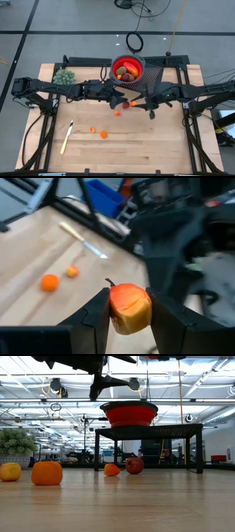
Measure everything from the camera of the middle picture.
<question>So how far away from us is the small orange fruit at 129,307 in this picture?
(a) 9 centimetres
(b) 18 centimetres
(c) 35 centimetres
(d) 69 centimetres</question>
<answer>(a)</answer>
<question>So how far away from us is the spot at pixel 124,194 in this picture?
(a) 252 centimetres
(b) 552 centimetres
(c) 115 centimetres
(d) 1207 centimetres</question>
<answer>(a)</answer>
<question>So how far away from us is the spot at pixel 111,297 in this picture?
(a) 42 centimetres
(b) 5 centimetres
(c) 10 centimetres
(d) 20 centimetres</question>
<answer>(c)</answer>
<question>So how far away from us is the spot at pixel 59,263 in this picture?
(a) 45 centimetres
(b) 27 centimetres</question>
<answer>(a)</answer>
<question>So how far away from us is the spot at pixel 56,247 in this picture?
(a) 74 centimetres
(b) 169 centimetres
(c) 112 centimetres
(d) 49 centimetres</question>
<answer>(d)</answer>
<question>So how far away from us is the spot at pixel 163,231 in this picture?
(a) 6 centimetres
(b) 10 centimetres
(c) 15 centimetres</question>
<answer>(c)</answer>
